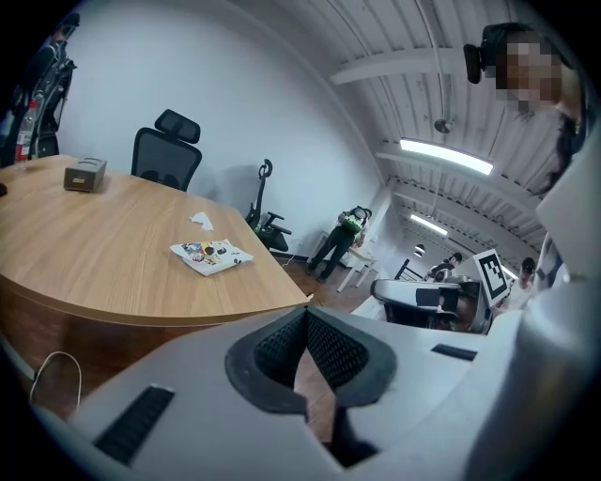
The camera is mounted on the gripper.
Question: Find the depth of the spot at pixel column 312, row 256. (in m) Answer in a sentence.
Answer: It's 2.93 m away.

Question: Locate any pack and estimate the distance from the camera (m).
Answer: column 211, row 256, 0.29 m

